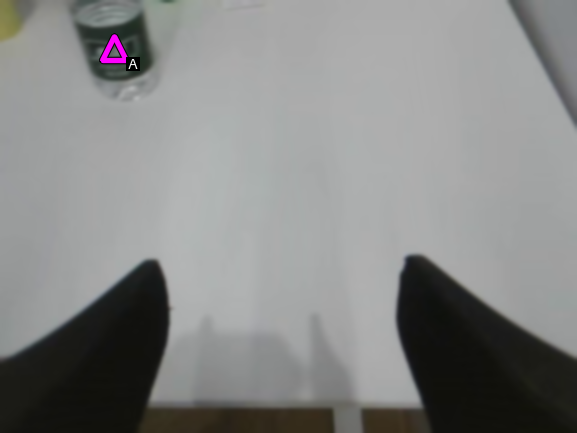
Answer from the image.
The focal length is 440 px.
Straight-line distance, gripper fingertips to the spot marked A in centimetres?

Close to 33.1 cm.

